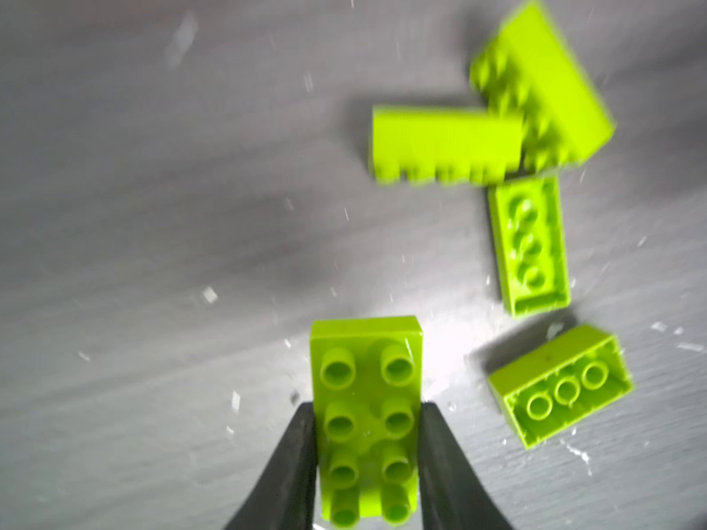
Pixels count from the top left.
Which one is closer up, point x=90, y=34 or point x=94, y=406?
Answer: point x=90, y=34
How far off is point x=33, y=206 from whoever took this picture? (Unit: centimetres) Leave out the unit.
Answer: 15.1
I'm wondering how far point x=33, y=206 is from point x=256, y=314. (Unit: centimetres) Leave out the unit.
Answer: 11.8
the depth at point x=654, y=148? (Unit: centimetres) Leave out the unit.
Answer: 15.4
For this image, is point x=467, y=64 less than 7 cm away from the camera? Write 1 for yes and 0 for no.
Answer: 0
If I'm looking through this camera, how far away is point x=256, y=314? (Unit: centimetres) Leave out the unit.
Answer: 16.3
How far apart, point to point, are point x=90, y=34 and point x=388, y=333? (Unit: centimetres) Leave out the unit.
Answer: 18.7
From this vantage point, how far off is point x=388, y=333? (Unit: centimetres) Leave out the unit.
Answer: 8.0
